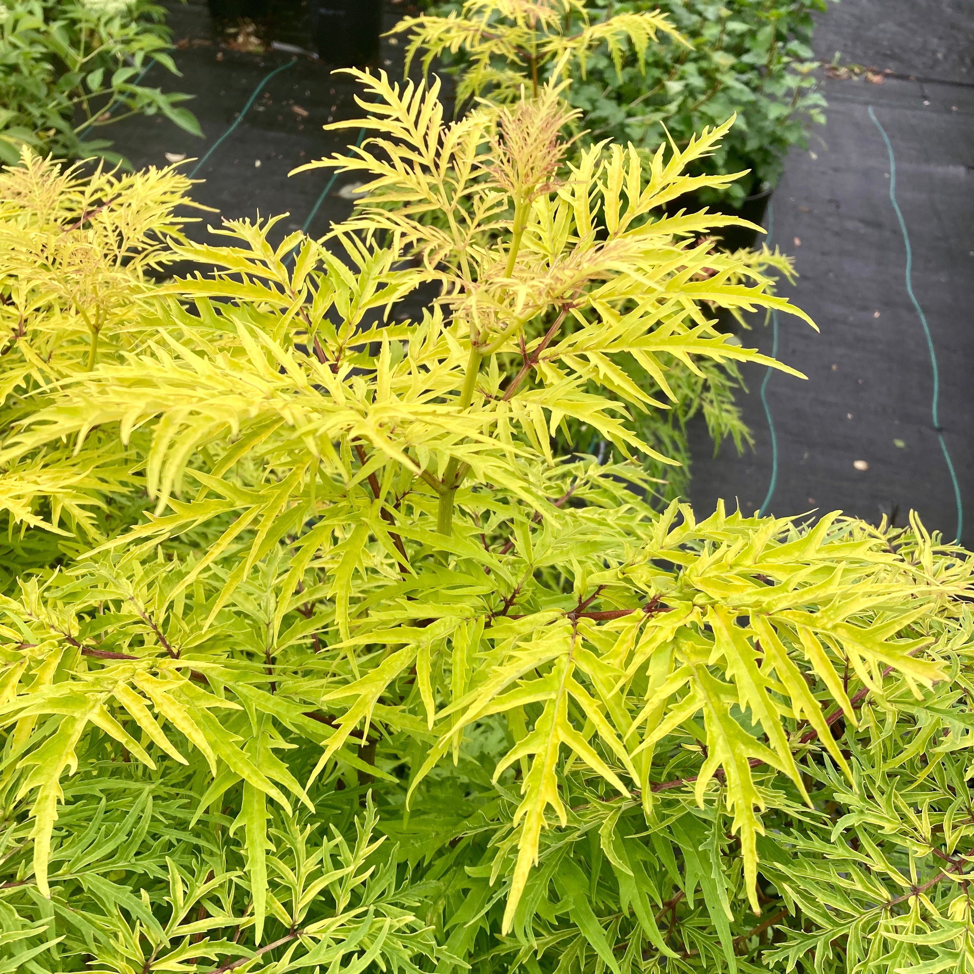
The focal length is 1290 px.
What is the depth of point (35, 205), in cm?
109.3
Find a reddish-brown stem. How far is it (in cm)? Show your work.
Pixel: (383, 508)
Opposite edges: (357, 443), (404, 570)
Apparent span = √((404 - 357)² + (570 - 443)²) = 135 px
Real span ≈ 10.5 cm
Distance from the camera = focal length × real span / apparent span = 1290 × 10.5 / 135 = 100.3 cm
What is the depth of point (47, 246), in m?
1.073
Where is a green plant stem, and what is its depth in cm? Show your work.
Pixel: (472, 386)
Opposite edges: (439, 532), (521, 196)
Apparent span = √((521 - 439)² + (532 - 196)²) = 346 px
Real span ≈ 25.8 cm
Distance from the camera = focal length × real span / apparent span = 1290 × 25.8 / 346 = 96.2 cm
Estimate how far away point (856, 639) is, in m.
0.887
